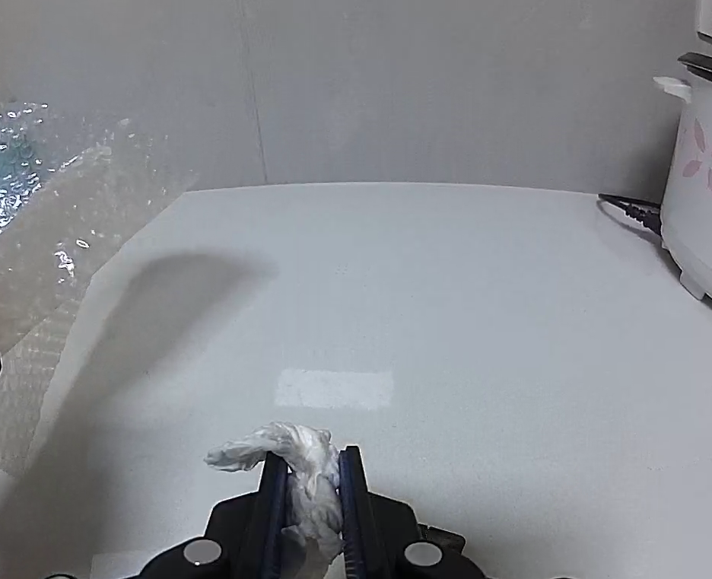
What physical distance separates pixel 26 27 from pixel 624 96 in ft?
2.333

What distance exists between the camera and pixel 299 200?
50.5 cm

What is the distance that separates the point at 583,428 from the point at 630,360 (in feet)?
0.273

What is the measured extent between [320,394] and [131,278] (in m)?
0.231

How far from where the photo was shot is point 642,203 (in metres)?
0.487

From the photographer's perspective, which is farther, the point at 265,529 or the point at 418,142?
the point at 418,142

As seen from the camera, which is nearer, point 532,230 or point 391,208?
point 532,230

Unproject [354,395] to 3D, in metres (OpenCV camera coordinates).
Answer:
(-0.001, 0.063, 0.275)

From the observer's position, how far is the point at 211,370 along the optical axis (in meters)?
0.294

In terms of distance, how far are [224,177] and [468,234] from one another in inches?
11.55

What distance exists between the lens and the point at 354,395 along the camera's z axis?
27.5cm

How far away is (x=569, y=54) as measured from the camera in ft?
1.408

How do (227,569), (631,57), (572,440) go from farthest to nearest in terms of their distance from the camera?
(631,57), (572,440), (227,569)

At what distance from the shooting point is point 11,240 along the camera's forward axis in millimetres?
185

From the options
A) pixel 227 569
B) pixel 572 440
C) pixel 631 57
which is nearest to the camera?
pixel 227 569

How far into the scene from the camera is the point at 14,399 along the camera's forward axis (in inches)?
7.30

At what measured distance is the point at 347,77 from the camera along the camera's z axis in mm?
467

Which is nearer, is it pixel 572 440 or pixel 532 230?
pixel 572 440

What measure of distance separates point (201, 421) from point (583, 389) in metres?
0.240

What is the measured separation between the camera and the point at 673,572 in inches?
6.49

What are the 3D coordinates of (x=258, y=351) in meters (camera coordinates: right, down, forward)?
(-0.066, 0.041, 0.311)

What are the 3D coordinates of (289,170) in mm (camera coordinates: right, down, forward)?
(-75, -140, 532)

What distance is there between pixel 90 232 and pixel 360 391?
0.180 m
